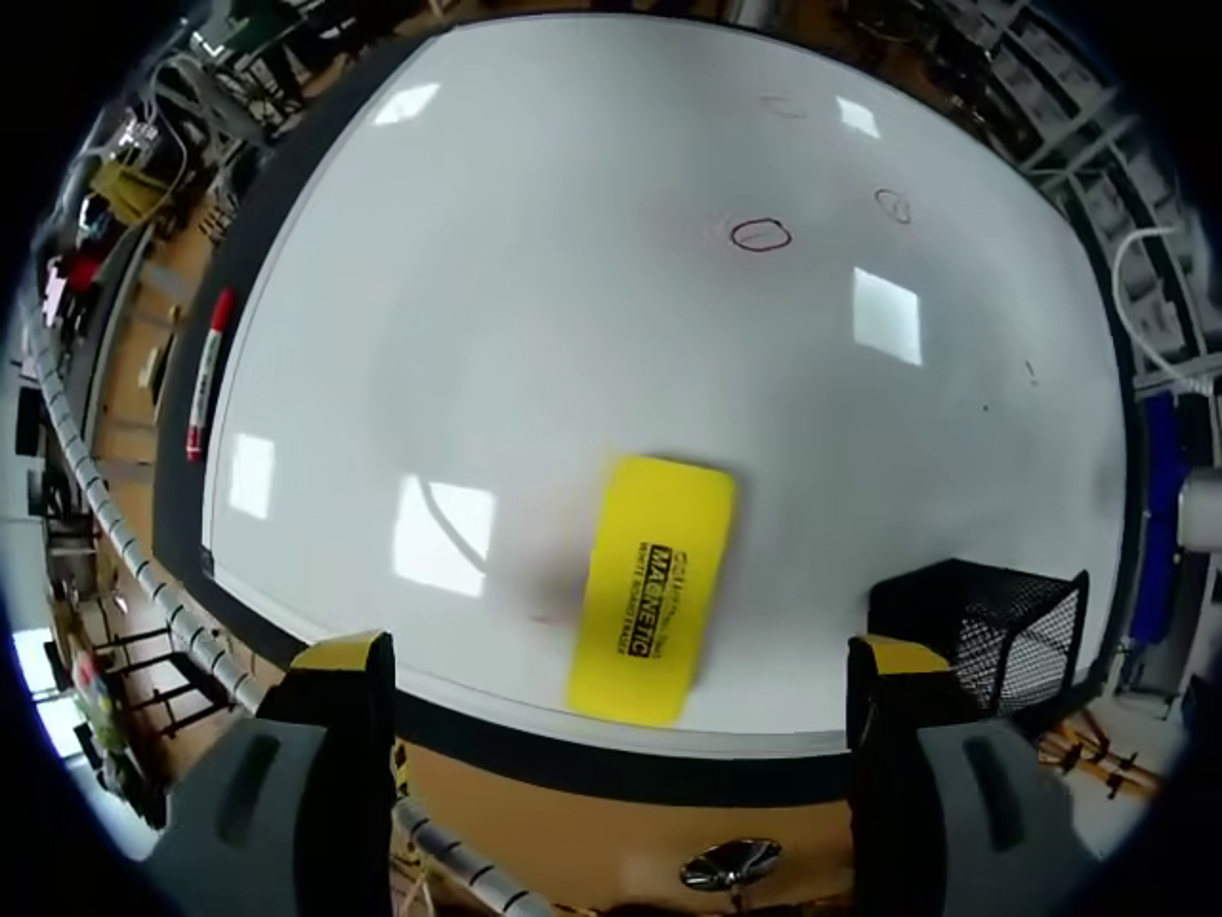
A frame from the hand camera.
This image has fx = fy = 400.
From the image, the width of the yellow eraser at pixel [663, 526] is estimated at 4.8 centimeters.
